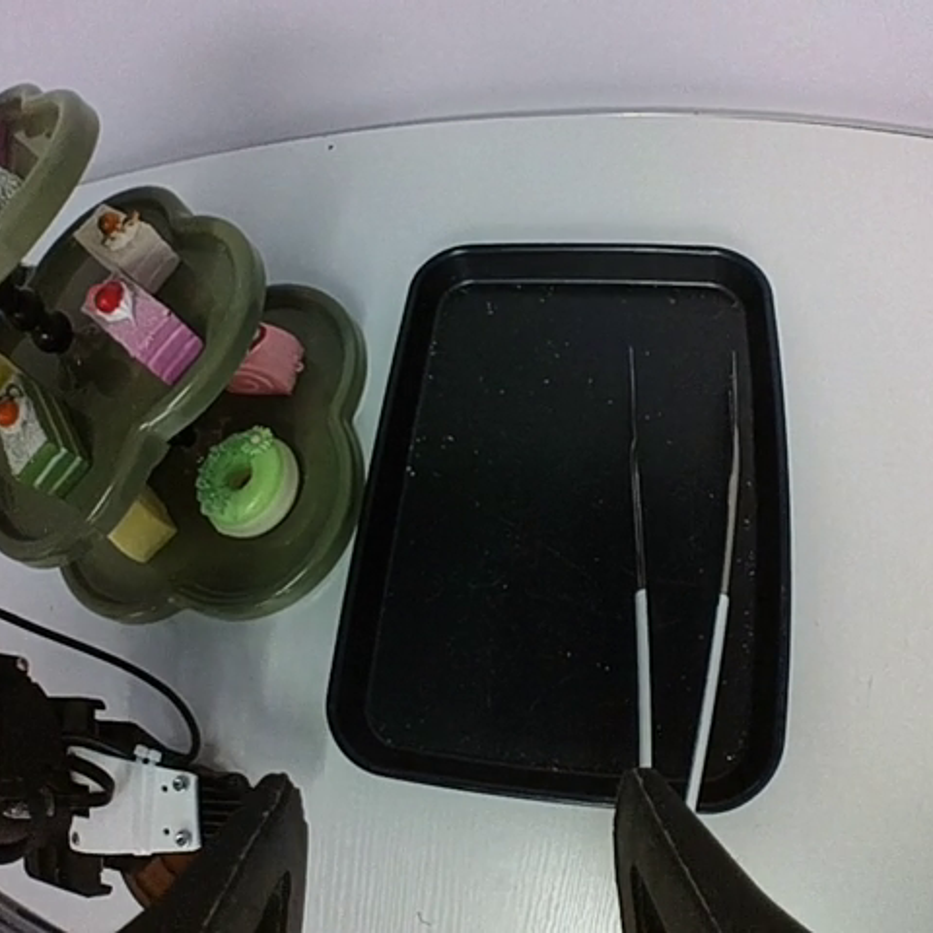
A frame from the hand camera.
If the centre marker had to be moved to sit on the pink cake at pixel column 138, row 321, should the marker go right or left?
Left
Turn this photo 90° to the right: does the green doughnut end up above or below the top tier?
Below
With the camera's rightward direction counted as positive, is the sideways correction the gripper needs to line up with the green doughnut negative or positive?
Negative
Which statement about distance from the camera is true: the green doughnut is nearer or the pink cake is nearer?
The pink cake is nearer
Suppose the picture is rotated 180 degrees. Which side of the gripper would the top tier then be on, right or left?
Right
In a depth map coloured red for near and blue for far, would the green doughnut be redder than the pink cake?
No
